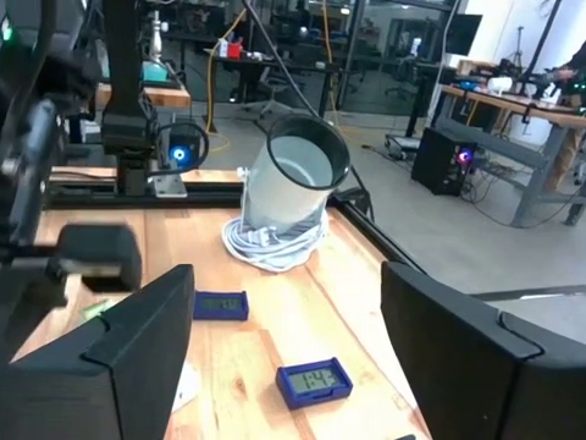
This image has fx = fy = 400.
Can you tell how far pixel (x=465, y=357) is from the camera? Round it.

Approximately 0.07 m.

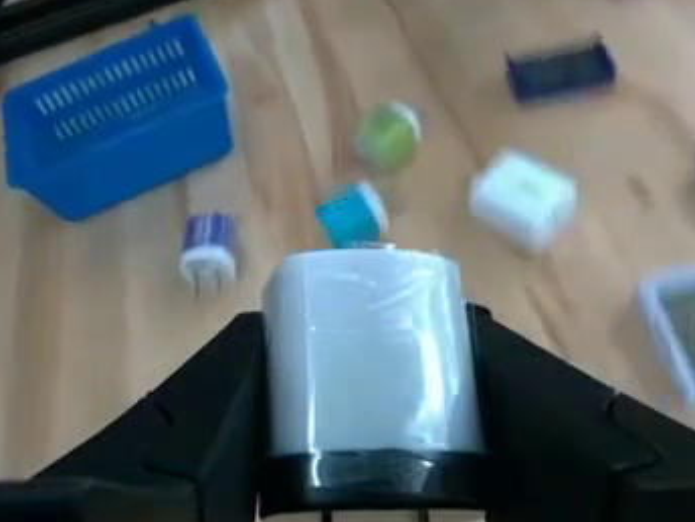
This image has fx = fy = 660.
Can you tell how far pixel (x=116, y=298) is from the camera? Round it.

Approximately 0.40 m.

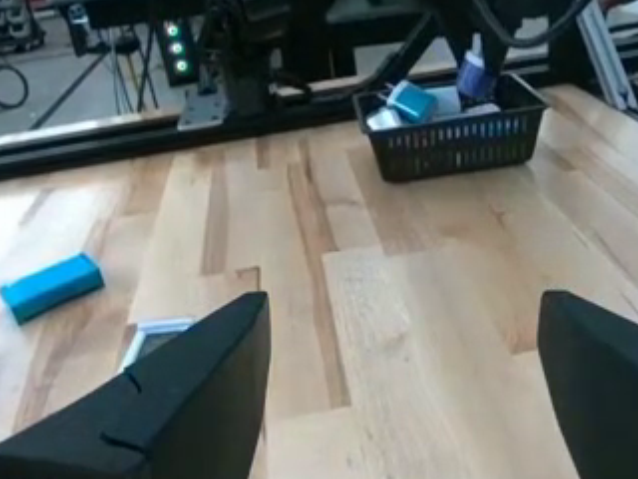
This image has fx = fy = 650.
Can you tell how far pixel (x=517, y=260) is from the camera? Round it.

Approximately 0.42 m.

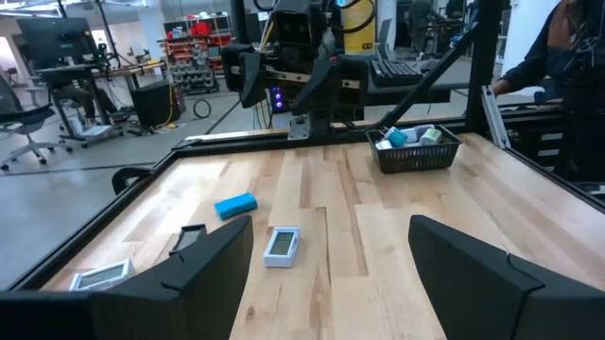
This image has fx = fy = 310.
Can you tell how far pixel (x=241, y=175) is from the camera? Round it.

Approximately 0.63 m.

